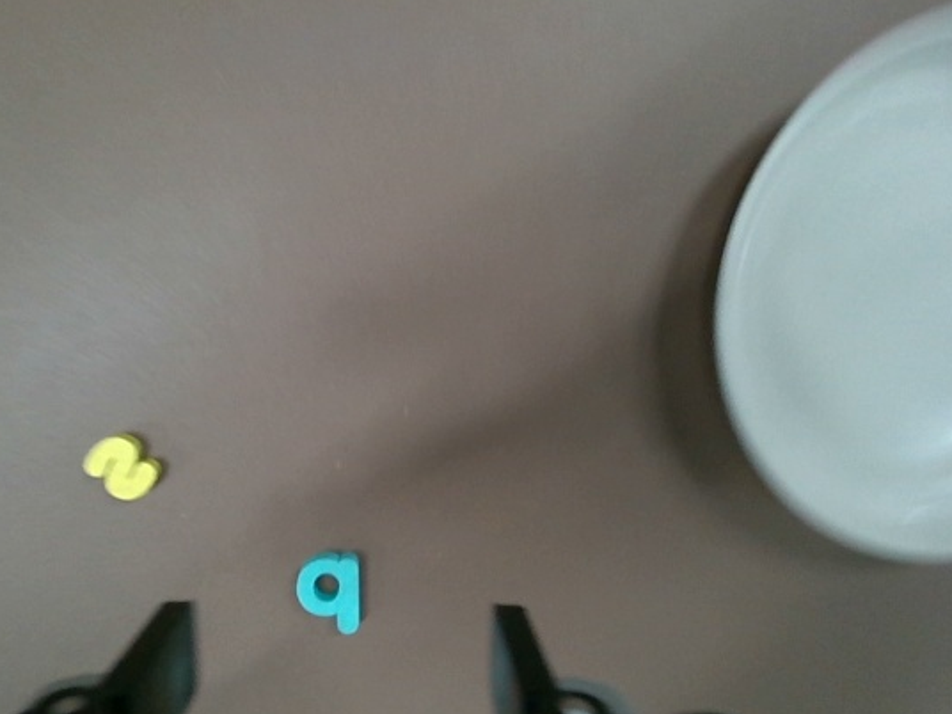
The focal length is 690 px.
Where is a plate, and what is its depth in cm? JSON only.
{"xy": [837, 288], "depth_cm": 26.5}
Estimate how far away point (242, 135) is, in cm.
25.1
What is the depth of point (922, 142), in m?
0.26
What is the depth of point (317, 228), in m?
0.26
